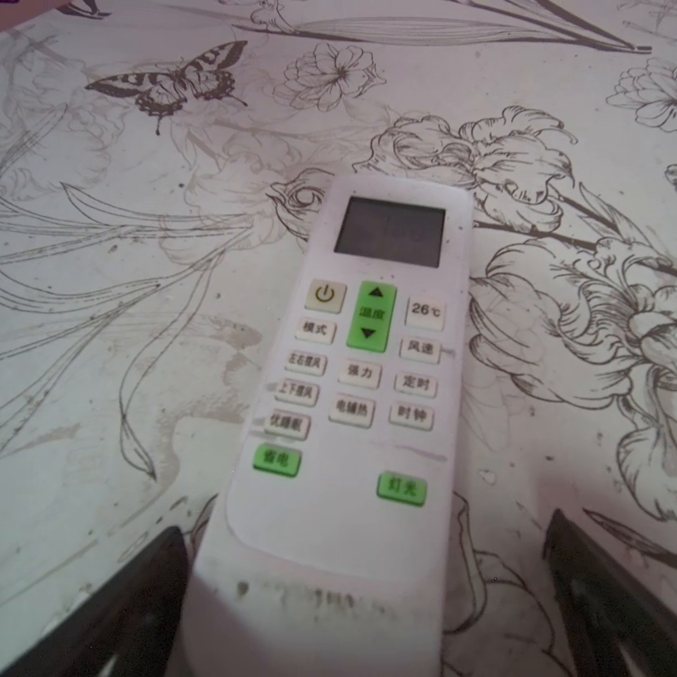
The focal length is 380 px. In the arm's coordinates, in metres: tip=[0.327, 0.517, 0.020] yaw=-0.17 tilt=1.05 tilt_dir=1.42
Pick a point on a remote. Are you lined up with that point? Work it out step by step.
Remote: pixel (363, 381)
Where the gripper would land if lowered vertically: (362, 547)
Offset right in the image ≈ 0.001 m
Offset up in the image ≈ 0.036 m
Image right, in the arm's axes = (cos(yaw), sin(yaw)) = (cos(-0.17), sin(-0.17)) = (0.986, -0.169)
Image up, in the arm's axes = (-sin(yaw), cos(yaw)) = (0.169, 0.986)
Move = offset right · image right + offset up · image up = 0.001 · (0.986, -0.169) + 0.036 · (0.169, 0.986) = (0.007, 0.035) m
Target = tip + move = (0.327, 0.517) + (0.007, 0.035) = (0.334, 0.552) m
Distance to move = √(0.007² + 0.035²) = 0.036 m
Lined up (within 0.02 m)? 0.036 ≥ 0.02, so no
